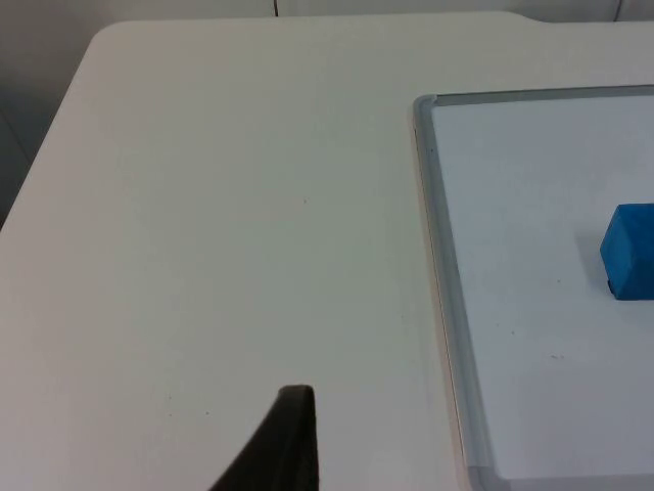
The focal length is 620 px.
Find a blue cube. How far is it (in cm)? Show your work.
Location: (627, 252)
Endpoints: (626, 204), (626, 300)
Size in pixels = 300 - 204 = 96 px
True size ≈ 6.7 cm
Distance = focal length · true size / size in pixels = 620 · 6.7 / 96 = 43.3 cm
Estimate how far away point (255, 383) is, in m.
0.42
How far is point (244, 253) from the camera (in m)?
0.49
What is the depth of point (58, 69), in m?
0.78
